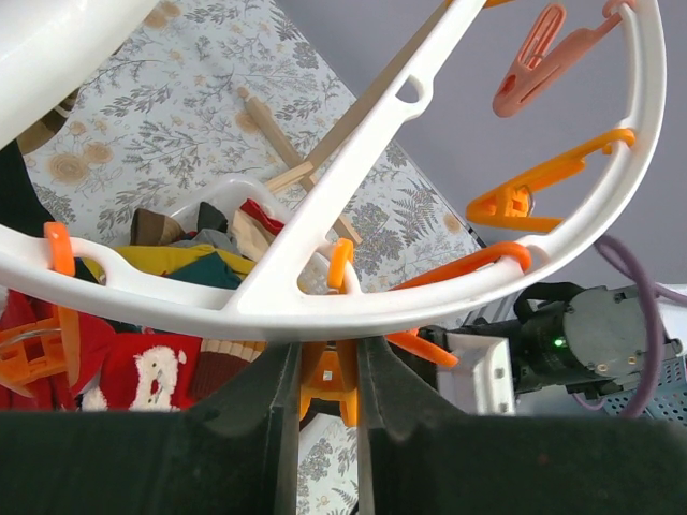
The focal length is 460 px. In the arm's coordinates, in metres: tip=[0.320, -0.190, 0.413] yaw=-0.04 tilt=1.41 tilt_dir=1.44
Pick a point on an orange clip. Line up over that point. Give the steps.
Orange clip: at (501, 208)
Spot straight below the gripper: (331, 320)
Offset right in the image ≈ 0.068 m
Offset up in the image ≈ 0.057 m
Image right, in the arm's axes = (cos(yaw), sin(yaw)) = (cos(-0.04), sin(-0.04)) = (0.999, -0.040)
Image up, in the arm's axes = (-sin(yaw), cos(yaw)) = (0.040, 0.999)
Move = offset right · image right + offset up · image up = 0.068 · (0.999, -0.040) + 0.057 · (0.040, 0.999) = (0.070, 0.054) m
New position = tip + move = (0.320, -0.190) + (0.070, 0.054) = (0.390, -0.136) m
Length of the move = √(0.070² + 0.054²) = 0.088 m
Lined up before moving (within 0.02 m)? 0.088 ≥ 0.02, so no
